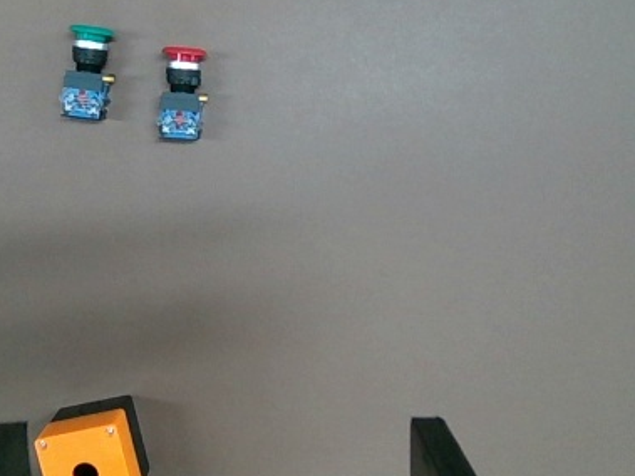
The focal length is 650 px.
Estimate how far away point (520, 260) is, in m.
0.586
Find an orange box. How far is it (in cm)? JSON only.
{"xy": [89, 448], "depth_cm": 54.5}
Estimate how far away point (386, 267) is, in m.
0.589
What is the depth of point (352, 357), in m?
0.598
